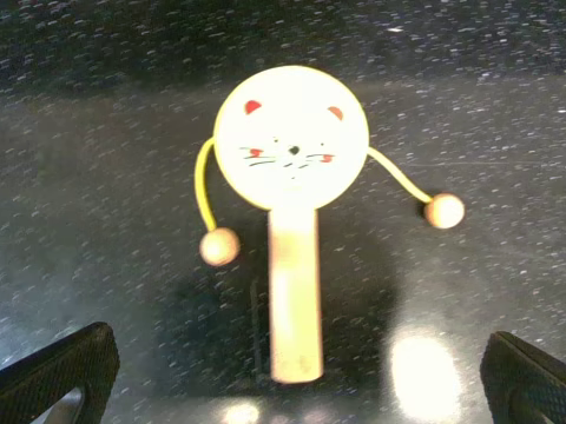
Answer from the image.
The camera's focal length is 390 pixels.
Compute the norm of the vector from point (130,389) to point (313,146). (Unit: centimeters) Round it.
Looks like 10 cm.
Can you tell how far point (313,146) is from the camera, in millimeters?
Depth: 118 mm.
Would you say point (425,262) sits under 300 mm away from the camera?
Yes.
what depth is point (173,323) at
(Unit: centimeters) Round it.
Maybe 13 cm.
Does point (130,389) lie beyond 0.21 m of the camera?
No.
